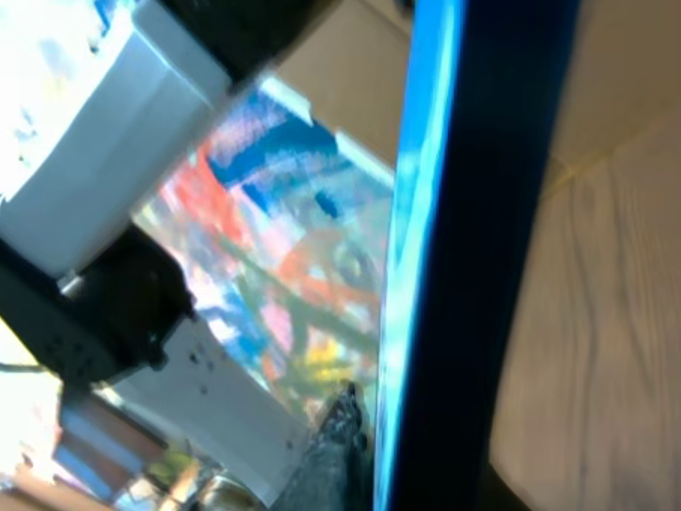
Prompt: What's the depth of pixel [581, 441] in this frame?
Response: 16.6 inches

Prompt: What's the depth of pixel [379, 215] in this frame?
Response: 36.9 inches

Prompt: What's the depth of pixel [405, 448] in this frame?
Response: 2.0 inches

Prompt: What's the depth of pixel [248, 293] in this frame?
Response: 49.2 inches

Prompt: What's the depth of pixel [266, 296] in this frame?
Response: 48.6 inches

